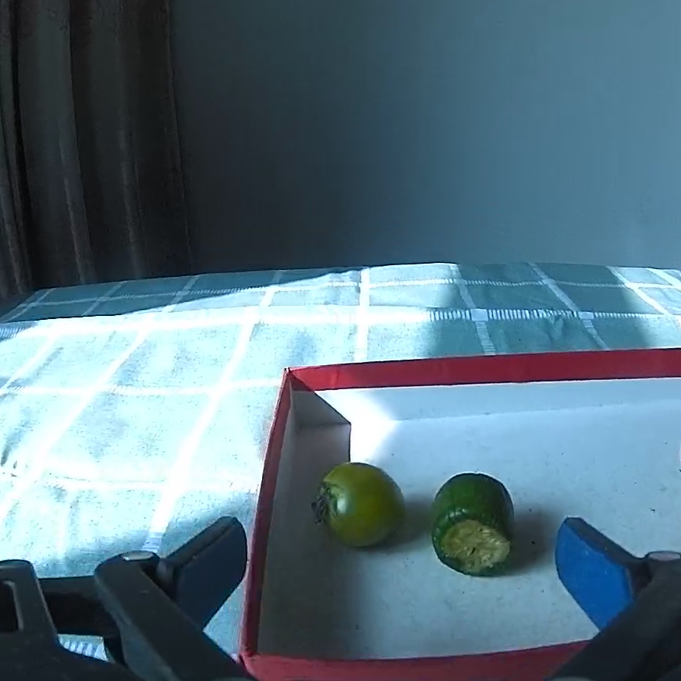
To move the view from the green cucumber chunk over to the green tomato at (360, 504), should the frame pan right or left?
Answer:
left
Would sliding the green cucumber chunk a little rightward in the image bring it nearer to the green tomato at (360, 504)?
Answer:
no
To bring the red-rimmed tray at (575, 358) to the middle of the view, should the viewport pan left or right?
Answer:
right
